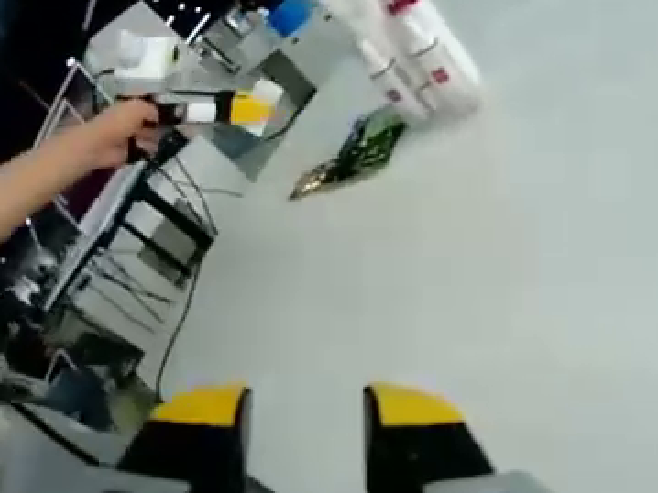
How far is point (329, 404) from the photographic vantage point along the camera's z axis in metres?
0.25

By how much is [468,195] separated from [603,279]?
0.13 metres

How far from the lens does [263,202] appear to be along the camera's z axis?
0.58 m

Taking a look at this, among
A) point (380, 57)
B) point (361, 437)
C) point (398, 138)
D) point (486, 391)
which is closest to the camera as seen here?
point (486, 391)

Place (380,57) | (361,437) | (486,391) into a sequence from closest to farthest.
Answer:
1. (486,391)
2. (361,437)
3. (380,57)

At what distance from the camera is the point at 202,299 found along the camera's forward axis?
0.52 m

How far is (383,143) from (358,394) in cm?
27.6

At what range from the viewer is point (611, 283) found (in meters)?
0.16

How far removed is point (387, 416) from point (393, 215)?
0.837 ft

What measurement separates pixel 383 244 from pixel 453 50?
20.2cm

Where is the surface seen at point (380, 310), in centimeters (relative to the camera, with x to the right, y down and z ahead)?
(3.7, 4.6, 27.4)

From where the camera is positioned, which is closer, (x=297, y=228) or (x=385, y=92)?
(x=385, y=92)

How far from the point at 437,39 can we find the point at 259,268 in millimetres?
320

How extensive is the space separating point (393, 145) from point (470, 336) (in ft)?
0.82

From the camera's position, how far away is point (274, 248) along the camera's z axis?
46.1 cm

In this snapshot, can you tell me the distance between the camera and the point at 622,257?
16.1cm

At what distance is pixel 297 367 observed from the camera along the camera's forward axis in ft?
0.97

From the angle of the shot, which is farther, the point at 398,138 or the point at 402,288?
the point at 398,138

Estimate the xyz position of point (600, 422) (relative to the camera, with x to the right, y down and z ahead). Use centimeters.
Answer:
(12.1, 7.9, 12.6)

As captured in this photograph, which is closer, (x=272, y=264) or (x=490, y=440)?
(x=490, y=440)

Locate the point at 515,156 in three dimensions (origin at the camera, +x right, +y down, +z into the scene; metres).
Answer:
(0.143, -0.065, 0.262)

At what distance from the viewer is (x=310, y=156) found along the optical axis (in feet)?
1.84

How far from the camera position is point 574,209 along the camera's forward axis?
200 millimetres
